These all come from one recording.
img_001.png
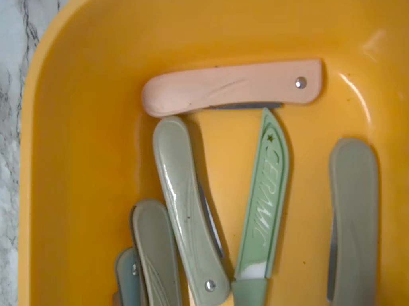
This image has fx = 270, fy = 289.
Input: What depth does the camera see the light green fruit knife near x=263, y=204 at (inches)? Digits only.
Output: 5.5
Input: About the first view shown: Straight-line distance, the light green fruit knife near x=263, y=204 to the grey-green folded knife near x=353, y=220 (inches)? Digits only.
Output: 1.7
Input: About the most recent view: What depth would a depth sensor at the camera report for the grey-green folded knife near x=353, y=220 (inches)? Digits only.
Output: 5.0
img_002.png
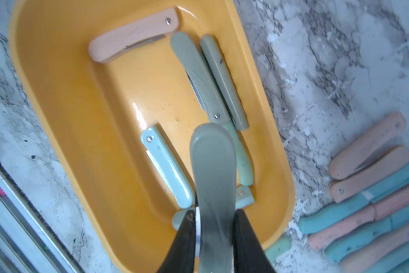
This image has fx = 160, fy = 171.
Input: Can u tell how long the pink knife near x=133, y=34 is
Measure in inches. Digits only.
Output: 3.9
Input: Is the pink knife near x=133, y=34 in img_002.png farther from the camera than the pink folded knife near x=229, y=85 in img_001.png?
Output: Yep
